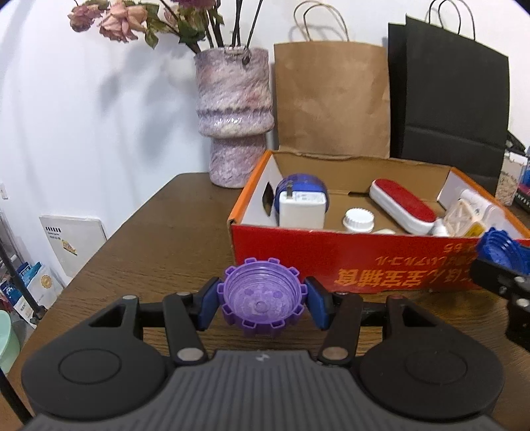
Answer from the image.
(1) Sweeping across the image from its right edge, which of the vase or the white ridged cap seen at (x=357, y=219) would the gripper draw level with first?
Solution: the white ridged cap
(2) Slicing the image top to bottom at a point between the vase and the white ridged cap seen at (x=357, y=219), would the white ridged cap seen at (x=357, y=219) be in the left or right half?
Solution: right
(3) Considering only the white ridged cap seen at (x=357, y=219) and the purple cap seen at (x=262, y=295), is the white ridged cap seen at (x=357, y=219) in the background or the foreground?
Solution: the background
